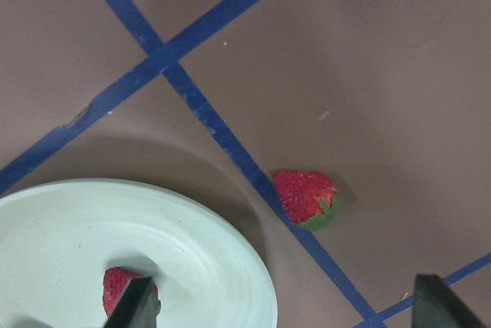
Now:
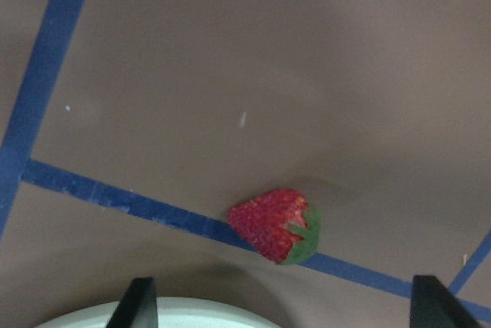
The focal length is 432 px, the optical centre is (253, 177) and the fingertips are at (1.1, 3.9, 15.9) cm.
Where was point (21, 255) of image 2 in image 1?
[124, 123]
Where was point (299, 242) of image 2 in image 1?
[320, 214]
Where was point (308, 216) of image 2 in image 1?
[334, 201]
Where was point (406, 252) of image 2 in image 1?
[368, 268]
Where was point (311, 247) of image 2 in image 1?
[325, 222]
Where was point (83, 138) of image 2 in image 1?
[220, 68]
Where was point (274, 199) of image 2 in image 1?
[318, 178]
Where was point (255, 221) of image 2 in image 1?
[296, 186]
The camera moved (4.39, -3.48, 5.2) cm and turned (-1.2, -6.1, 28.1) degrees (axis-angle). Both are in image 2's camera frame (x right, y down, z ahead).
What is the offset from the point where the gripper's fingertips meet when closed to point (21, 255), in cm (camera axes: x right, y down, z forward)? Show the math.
Same point in image 1: (124, 123)
Lens distortion: small
With the camera's turn undone = (124, 123) rotated by (1.2, 6.1, -28.1) degrees = (159, 170)
Parallax in x = 159 − 21 = 138 px
Pixels from centre = 159 − 253 = -94 px
Depth = (focal length × move right − pixels from centre × move ahead) / parallax = (432 × 4.39 − (-94) × 5.2) / 138 = (1896.48 − (-488.8)) / 138 = 2385.28 / 138 = 17.3 cm
Right of the camera = (x − centre x) × depth / focal length = (21 − 253) × 17.3 / 432 = -9.3 cm
Down from the camera = (y − centre y) × depth / focal length = (255 − 177) × 17.3 / 432 = 3.1 cm
From the fingertips = (right, down, depth) − fingertips = (-9.3, 3.1, 17.3) − (1.1, 3.9, 15.9) = (-10.4, -0.8, 1.4) cm
Between the fingers? no
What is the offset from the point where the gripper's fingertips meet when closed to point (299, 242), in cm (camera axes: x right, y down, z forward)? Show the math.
Same point in image 1: (320, 214)
Lens distortion: small
With the camera's turn undone = (320, 214) rotated by (1.2, 6.1, -28.1) degrees = (374, 158)
Parallax in y = 158 − 242 = -84 px
Pixels from centre = 158 − 177 = -19 px
Depth = (focal length × move down − pixels from centre × move ahead) / parallax = (432 × (-3.48) − (-19) × 5.2) / (-84) = (-1503.36 − (-98.8)) / (-84) = -1404.56 / (-84) = 16.7 cm
Right of the camera = (x − centre x) × depth / focal length = (299 − 253) × 16.7 / 432 = 1.8 cm
Down from the camera = (y − centre y) × depth / focal length = (242 − 177) × 16.7 / 432 = 2.5 cm
From the fingertips = (right, down, depth) − fingertips = (1.8, 2.5, 16.7) − (1.1, 3.9, 15.9) = (0.7, -1.4, 0.8) cm
Between the fingers? maybe
